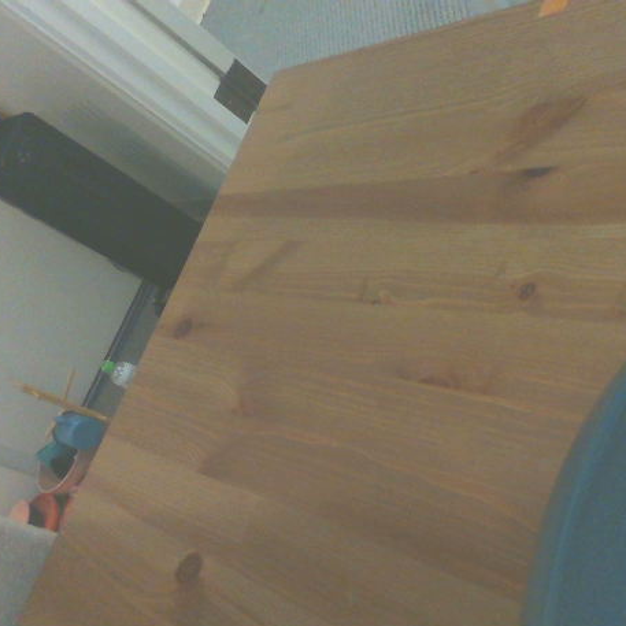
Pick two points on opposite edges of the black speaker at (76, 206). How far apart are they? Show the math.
Actual size: about 21.5 cm
Edges: (62, 232), (103, 161)
Size in pixels = sqrt((103 - 62)^2 + (232 - 161)^2) = 82 px
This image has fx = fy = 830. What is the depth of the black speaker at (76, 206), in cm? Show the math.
Depth = focal length * actual size / size in pixels = 830 * 21.5 / 82 = 217.6 cm
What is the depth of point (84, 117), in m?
2.137
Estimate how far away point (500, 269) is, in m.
0.471
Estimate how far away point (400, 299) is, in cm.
52.0
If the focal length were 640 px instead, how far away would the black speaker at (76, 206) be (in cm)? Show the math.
Depth = focal length * actual size / size in pixels = 640 * 21.5 / 82 = 167.8 cm
